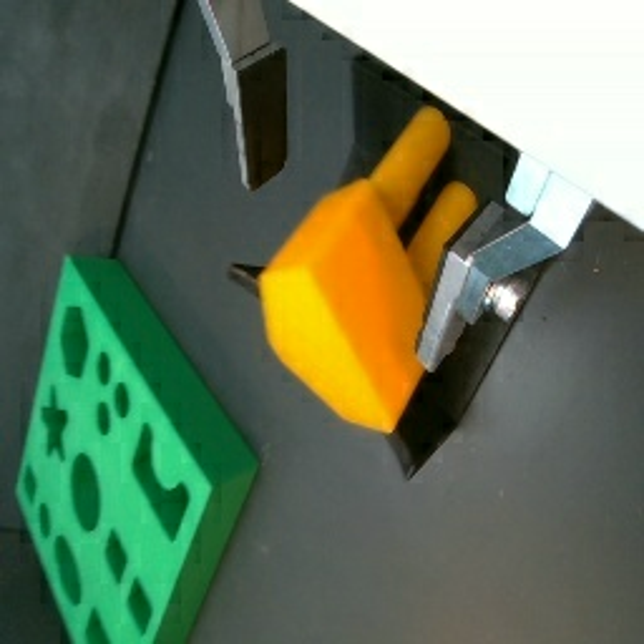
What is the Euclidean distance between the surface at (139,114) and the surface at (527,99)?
0.365 metres

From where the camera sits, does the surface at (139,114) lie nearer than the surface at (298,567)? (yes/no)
No

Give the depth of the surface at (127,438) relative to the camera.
0.310 metres

